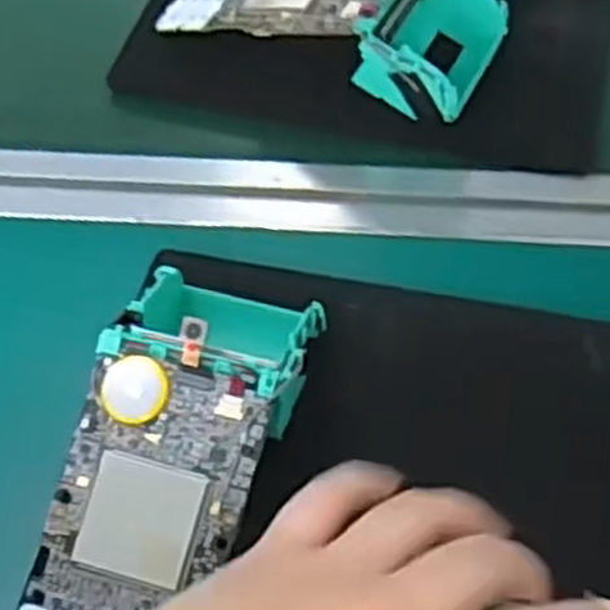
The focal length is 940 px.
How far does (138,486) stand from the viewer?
13.12 inches

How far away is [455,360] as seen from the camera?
38.3cm

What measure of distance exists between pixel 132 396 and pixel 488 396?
0.453 feet

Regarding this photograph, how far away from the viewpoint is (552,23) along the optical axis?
1.648ft

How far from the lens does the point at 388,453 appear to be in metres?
0.349

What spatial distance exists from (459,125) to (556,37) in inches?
3.21

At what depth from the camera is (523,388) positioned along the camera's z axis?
374mm

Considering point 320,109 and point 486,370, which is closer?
point 486,370

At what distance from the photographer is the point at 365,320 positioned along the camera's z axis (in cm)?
40.0

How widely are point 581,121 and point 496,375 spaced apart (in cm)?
15.8

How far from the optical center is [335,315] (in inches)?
15.96

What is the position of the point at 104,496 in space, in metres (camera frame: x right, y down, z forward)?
(-0.071, 0.068, 0.335)

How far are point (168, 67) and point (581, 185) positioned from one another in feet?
0.720

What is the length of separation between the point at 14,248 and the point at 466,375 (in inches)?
38.06

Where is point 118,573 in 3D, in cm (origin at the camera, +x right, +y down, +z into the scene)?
(-6.5, 9.4, 32.9)

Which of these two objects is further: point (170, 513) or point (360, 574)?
point (170, 513)

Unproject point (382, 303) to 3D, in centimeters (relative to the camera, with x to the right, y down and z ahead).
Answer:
(3.4, 0.0, 41.1)

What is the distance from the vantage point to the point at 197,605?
0.825 feet

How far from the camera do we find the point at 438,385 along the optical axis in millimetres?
372

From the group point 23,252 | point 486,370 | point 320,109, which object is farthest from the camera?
point 23,252

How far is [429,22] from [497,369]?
20.1 centimetres

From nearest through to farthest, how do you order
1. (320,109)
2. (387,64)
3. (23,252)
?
1. (387,64)
2. (320,109)
3. (23,252)

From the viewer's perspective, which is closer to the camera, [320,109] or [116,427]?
[116,427]
